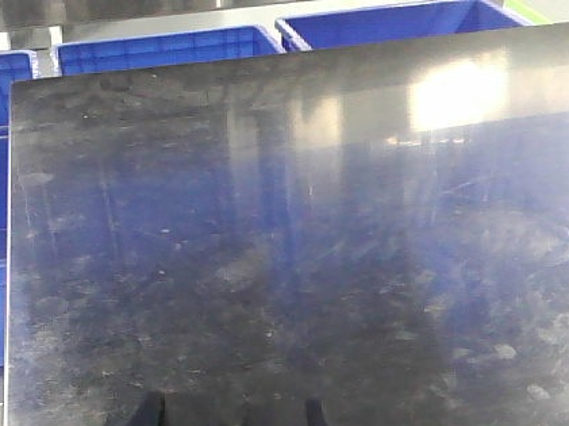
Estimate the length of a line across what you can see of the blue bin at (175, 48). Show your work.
Real size ≈ 38.6 cm
Edge pixels: (56, 60), (274, 39)
Apparent size = √((274 − 56)² + (60 − 39)²) = 219 px
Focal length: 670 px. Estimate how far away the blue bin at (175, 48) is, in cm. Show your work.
Distance = focal length × real size ÷ apparent size = 670 × 38.6 ÷ 219 = 118.1 cm
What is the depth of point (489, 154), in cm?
46.0
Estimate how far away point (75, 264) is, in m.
0.375
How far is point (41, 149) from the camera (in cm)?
47.4
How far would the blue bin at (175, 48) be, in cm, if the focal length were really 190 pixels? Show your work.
Distance = focal length × real size ÷ apparent size = 190 × 38.6 ÷ 219 = 33.5 cm
